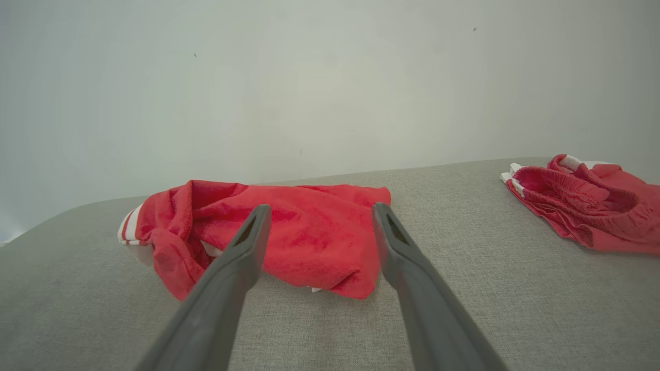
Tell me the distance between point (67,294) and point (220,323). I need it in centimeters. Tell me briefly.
I get 34.5 cm.
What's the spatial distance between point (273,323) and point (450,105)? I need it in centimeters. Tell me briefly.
It comes to 53.2 cm.
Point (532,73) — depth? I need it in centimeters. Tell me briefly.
That's 47.3 cm.
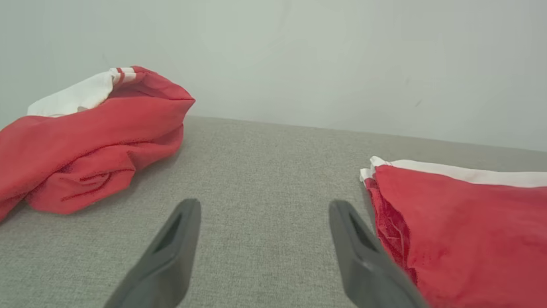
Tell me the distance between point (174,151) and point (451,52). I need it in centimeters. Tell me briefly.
I get 51.3 cm.
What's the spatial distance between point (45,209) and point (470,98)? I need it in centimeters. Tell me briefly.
It comes to 67.6 cm.
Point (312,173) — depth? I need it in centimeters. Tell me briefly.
That's 31.9 cm.
